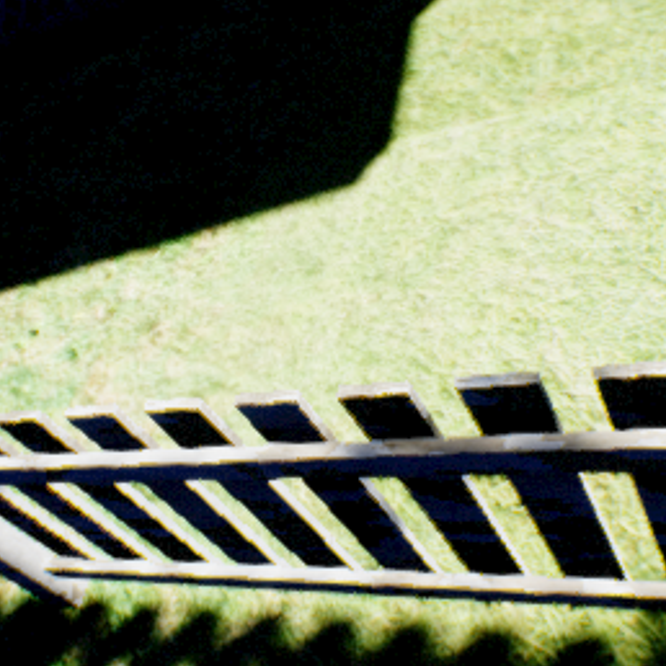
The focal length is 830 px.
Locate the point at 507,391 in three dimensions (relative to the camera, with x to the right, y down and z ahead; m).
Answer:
(0.35, 0.11, 1.76)

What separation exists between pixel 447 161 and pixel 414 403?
2605 mm

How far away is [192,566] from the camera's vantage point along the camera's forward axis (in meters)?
3.03

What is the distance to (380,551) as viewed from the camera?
8.54 ft

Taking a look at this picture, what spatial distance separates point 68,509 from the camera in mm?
2839

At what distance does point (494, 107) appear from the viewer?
4.32 m

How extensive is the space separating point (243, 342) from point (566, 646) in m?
2.00

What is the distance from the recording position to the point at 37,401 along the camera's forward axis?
14.5 ft

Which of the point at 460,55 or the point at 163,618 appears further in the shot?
the point at 460,55

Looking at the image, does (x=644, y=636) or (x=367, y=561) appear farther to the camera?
(x=367, y=561)

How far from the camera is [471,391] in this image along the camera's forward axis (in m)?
1.78

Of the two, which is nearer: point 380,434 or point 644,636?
point 380,434

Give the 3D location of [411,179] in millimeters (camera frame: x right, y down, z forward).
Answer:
(391, -803, 4248)

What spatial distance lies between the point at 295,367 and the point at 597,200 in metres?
1.52

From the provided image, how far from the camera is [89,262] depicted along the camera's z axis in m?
5.04

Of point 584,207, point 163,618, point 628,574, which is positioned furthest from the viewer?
point 584,207

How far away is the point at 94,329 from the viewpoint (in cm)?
460

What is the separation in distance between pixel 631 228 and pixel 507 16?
1.88 metres

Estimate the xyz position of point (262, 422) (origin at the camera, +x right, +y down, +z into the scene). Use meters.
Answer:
(-0.18, 0.21, 2.06)

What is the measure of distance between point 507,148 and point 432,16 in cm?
147

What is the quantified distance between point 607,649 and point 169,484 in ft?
4.59

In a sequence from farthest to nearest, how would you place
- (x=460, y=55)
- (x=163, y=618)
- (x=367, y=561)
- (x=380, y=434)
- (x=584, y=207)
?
(x=460, y=55) → (x=584, y=207) → (x=163, y=618) → (x=367, y=561) → (x=380, y=434)

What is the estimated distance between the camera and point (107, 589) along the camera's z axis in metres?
3.50
